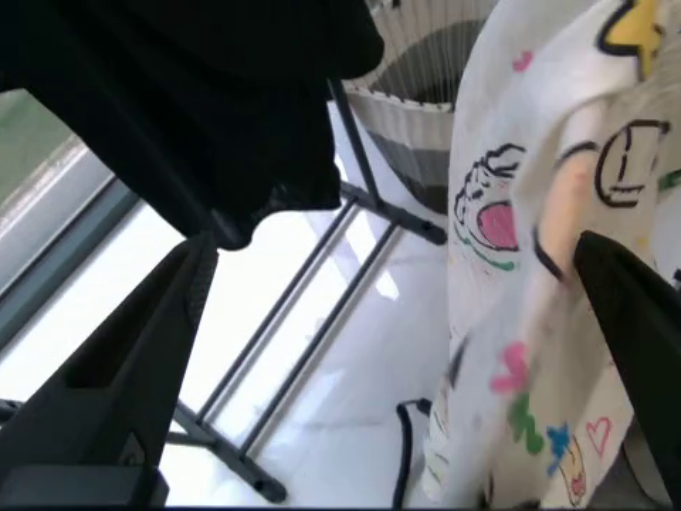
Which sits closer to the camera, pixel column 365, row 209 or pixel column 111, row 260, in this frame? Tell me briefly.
Pixel column 365, row 209, it seems.

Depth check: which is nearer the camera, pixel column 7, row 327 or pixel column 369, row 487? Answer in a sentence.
Pixel column 369, row 487 is closer to the camera.

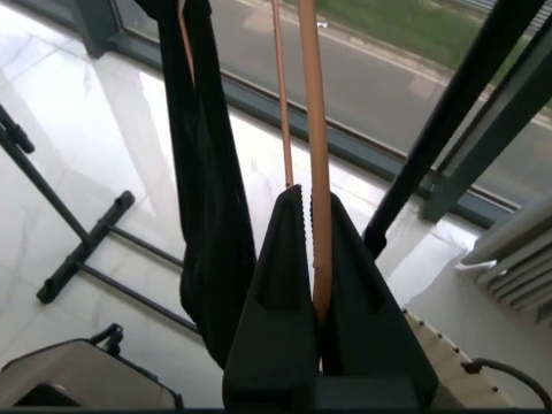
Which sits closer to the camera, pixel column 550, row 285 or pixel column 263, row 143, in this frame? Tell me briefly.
Pixel column 550, row 285, it seems.

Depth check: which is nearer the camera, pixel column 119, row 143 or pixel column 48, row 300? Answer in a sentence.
Pixel column 48, row 300 is closer to the camera.

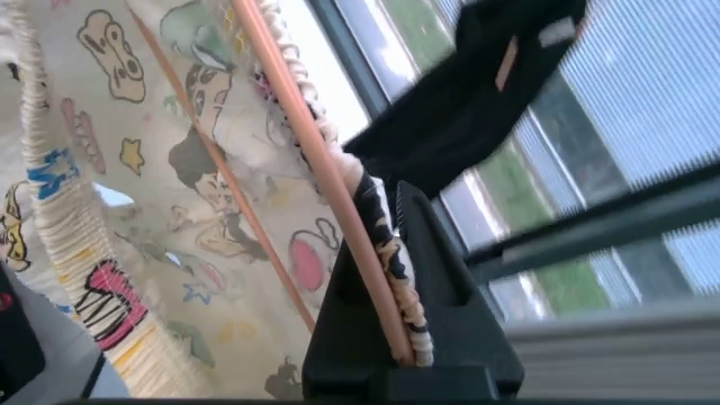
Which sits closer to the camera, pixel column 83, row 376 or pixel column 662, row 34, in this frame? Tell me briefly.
Pixel column 83, row 376, it seems.

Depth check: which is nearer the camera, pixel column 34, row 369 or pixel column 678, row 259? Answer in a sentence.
Pixel column 34, row 369 is closer to the camera.

